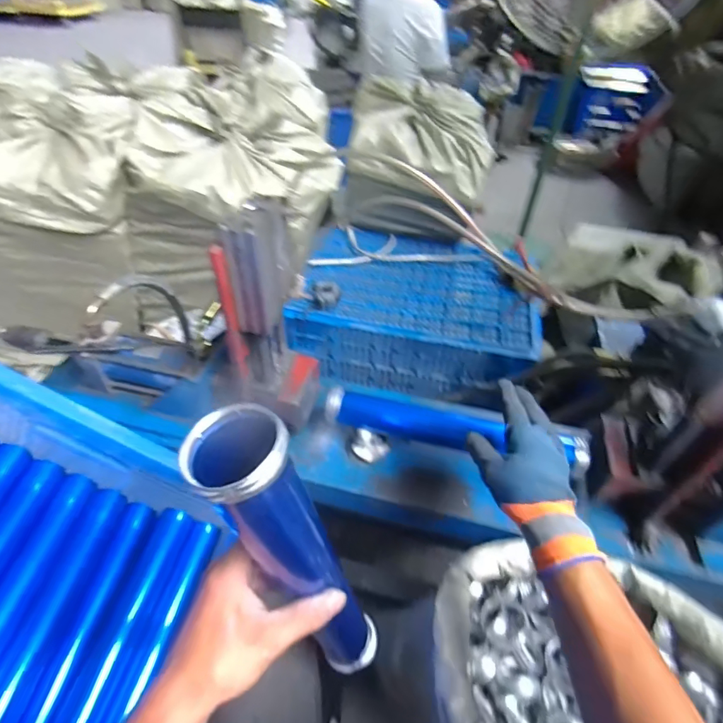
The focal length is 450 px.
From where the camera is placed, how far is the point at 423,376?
3.688 feet

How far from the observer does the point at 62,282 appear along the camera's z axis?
1.15 m

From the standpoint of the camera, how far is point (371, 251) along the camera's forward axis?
1279mm

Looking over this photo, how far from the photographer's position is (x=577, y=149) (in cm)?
240.3

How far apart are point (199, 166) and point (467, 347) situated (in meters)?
0.69

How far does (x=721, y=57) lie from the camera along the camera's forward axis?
1.95 m

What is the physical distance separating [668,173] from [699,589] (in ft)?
6.51

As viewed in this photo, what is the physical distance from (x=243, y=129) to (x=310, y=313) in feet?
1.36

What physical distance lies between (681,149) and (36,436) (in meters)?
2.56

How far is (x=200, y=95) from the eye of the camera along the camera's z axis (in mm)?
998

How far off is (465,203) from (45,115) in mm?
990

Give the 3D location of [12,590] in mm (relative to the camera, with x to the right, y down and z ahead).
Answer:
(-472, 310, 608)

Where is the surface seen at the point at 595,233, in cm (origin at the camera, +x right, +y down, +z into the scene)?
(75.6, -41.2, 146.4)

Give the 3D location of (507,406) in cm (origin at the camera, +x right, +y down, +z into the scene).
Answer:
(15.9, 4.9, 48.9)

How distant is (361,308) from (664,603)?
2.626ft

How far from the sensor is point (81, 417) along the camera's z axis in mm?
705

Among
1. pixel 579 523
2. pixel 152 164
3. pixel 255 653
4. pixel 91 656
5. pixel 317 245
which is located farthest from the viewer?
pixel 317 245

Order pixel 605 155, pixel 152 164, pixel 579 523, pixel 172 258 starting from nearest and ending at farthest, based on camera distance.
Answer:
1. pixel 579 523
2. pixel 152 164
3. pixel 172 258
4. pixel 605 155

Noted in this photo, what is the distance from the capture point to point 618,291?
1.12m

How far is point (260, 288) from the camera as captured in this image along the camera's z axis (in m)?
0.51

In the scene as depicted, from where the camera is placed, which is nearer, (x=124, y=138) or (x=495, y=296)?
(x=124, y=138)

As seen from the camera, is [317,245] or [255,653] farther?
[317,245]

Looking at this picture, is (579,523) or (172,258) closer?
(579,523)
